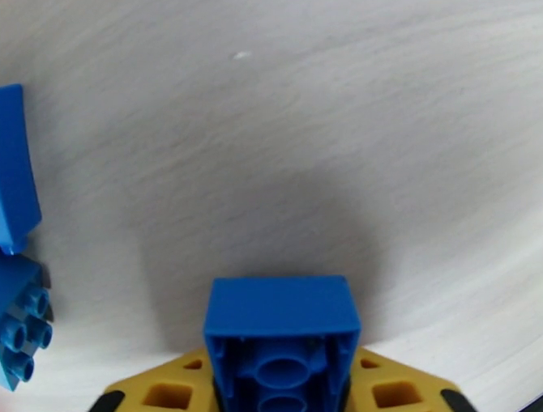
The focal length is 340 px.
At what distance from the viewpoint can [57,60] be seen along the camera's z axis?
0.196 feet

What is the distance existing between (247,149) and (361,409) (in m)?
0.059

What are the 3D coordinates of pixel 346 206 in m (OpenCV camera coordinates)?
(0.017, 0.000, 0.077)

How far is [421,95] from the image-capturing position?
0.222ft

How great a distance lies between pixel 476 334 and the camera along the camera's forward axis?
0.100m

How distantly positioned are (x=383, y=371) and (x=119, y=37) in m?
0.097

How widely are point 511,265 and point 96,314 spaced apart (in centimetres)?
13.1

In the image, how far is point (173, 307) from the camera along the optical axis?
8.6cm

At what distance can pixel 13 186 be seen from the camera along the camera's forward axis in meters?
0.061

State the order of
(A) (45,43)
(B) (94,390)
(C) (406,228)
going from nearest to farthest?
(A) (45,43) → (C) (406,228) → (B) (94,390)

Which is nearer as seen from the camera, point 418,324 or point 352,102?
point 352,102

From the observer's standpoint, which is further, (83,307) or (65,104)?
(83,307)

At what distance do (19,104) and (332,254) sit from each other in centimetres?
8.6

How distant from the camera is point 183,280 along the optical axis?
8.3cm

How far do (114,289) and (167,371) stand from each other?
27 millimetres

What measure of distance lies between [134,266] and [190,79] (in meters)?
0.048

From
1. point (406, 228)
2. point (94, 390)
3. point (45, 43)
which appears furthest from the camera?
point (94, 390)

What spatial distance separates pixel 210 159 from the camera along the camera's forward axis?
2.81 inches

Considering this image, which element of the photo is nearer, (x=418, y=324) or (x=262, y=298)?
(x=262, y=298)

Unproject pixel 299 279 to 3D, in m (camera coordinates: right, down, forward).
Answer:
(0.006, 0.017, 0.078)

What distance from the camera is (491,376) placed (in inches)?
4.48

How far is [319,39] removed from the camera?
6.3cm

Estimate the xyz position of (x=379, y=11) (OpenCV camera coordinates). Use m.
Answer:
(0.023, -0.041, 0.060)
